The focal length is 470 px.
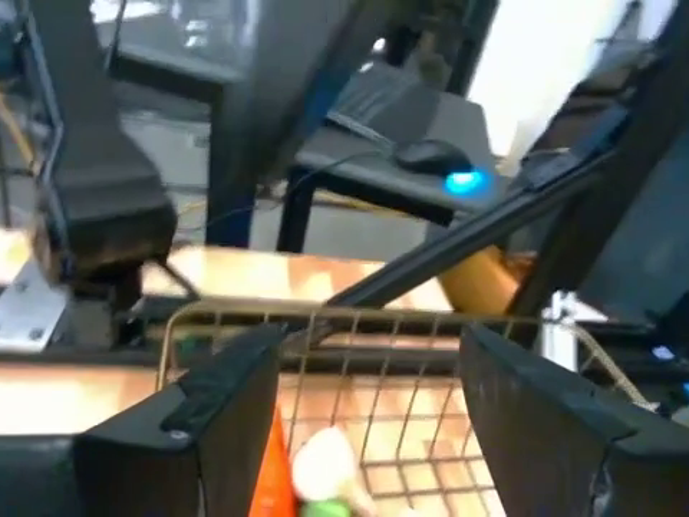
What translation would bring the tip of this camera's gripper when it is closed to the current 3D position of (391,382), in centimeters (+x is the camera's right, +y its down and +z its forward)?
(3.6, 9.5, 32.2)

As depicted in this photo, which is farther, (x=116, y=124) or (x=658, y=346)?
(x=658, y=346)

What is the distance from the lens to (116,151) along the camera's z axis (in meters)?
0.30

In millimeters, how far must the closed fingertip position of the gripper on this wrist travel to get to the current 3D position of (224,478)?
50

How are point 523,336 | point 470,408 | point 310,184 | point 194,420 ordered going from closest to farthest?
1. point 194,420
2. point 470,408
3. point 523,336
4. point 310,184

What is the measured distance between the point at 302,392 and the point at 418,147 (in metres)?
0.51

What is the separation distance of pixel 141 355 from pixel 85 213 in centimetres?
14.5

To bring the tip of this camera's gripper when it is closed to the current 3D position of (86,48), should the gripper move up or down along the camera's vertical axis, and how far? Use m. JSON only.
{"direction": "up", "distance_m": 0.160}

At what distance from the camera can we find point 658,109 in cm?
30.5

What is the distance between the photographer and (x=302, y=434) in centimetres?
36.6

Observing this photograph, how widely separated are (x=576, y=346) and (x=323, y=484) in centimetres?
23.6

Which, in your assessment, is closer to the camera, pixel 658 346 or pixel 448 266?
pixel 448 266

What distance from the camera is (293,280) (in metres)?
0.53

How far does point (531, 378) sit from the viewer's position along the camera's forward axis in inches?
3.08

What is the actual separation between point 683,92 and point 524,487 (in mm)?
322

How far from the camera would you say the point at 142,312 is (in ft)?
1.26

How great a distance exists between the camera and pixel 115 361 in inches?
14.49

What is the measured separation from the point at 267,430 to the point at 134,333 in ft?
1.06

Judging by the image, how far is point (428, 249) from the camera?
37.9cm

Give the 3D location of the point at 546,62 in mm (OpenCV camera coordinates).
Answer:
(916, -892, 2135)

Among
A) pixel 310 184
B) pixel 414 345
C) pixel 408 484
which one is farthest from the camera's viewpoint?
pixel 310 184

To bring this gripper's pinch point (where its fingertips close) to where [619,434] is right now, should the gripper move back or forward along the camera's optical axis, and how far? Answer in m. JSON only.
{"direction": "back", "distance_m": 0.048}

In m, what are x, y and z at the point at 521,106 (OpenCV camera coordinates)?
(0.856, -0.733, 2.271)

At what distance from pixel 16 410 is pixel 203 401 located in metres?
0.35

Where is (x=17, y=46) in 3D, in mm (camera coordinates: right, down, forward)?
(-215, -139, 298)

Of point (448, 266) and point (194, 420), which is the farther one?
point (448, 266)

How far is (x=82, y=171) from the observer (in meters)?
0.28
